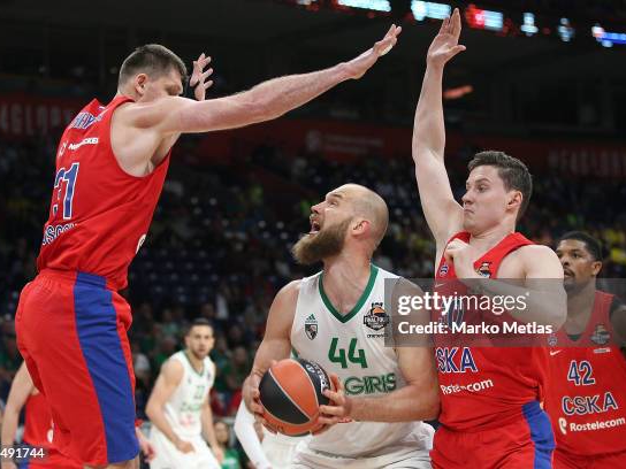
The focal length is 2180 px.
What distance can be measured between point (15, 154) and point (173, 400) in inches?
692

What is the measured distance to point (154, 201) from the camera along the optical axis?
9667 mm

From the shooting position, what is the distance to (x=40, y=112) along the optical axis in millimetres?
39769

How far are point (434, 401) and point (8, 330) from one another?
16.6 m

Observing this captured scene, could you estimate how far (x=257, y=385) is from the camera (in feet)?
29.2

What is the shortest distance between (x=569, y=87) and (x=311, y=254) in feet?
151

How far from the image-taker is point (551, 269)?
9.04 meters

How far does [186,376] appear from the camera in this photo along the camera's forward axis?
19.4 meters

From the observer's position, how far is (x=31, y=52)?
141 ft

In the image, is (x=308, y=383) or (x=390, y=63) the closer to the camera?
(x=308, y=383)

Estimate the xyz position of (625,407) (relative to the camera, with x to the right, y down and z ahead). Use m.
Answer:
(1.69, 0.94, 11.83)

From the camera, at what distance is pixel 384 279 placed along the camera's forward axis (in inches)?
389

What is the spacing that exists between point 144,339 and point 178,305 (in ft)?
11.4

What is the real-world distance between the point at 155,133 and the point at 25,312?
941mm

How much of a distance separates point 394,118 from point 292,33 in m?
3.45

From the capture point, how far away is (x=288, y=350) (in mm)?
9813

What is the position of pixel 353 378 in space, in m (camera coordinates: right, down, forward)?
(0.18, 0.64, 9.66)

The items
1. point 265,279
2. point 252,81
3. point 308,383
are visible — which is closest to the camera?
point 308,383

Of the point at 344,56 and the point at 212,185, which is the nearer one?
the point at 212,185

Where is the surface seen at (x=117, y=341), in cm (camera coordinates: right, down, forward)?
(-83, 46, 928)

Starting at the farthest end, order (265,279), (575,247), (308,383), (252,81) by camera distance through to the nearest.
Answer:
1. (252,81)
2. (265,279)
3. (575,247)
4. (308,383)

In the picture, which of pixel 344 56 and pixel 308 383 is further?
pixel 344 56

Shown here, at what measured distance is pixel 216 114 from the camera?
29.8ft
